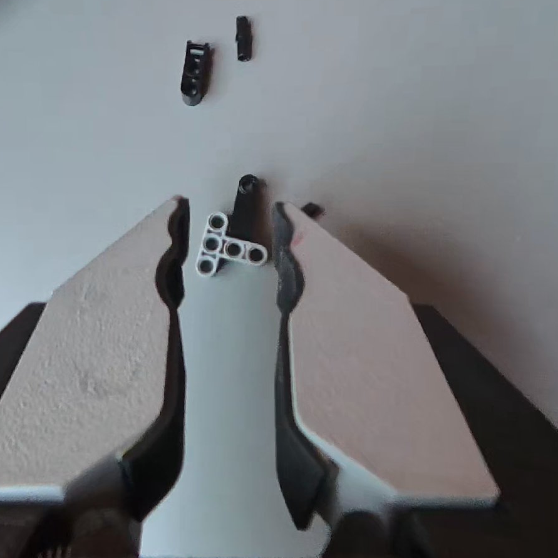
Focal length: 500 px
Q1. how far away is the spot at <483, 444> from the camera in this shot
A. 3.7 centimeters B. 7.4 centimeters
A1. B

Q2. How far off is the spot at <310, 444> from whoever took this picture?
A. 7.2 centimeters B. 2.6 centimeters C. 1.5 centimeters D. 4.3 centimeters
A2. A

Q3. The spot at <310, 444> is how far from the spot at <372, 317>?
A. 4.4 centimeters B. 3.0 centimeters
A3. B

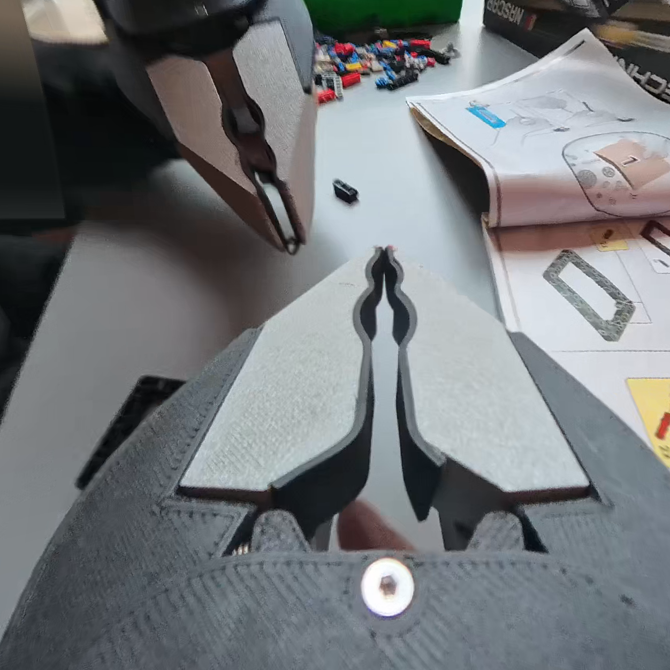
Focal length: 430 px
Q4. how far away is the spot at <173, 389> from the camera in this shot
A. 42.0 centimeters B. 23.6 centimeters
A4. B

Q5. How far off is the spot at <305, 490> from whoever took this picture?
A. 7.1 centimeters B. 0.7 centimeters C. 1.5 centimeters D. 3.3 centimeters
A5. A

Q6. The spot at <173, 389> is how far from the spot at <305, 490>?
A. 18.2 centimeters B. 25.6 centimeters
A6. A

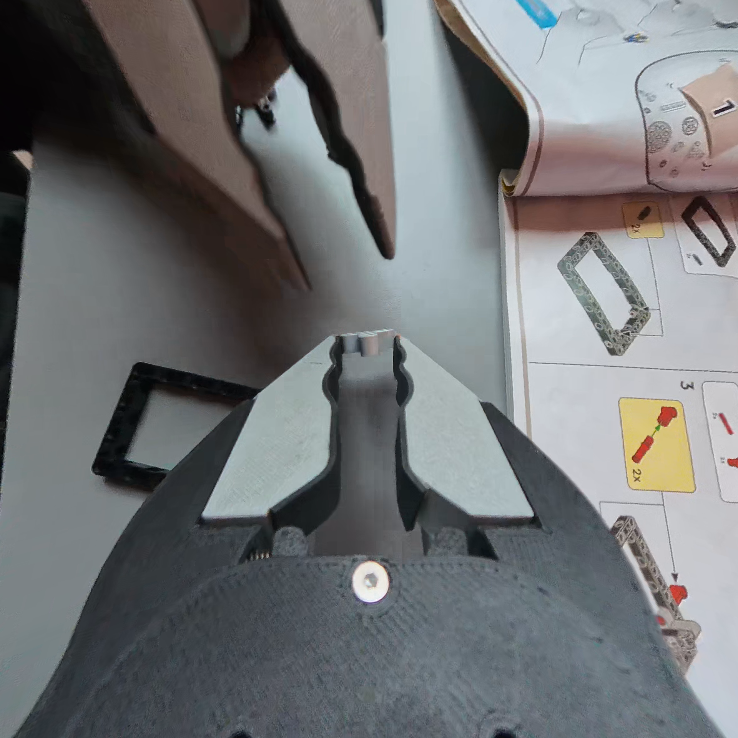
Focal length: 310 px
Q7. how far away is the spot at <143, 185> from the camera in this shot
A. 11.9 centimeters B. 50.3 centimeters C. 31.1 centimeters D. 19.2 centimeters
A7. D

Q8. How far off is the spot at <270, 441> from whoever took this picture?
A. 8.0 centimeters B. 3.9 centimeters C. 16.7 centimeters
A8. A

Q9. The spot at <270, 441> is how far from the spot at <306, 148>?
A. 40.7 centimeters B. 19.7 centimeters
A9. B

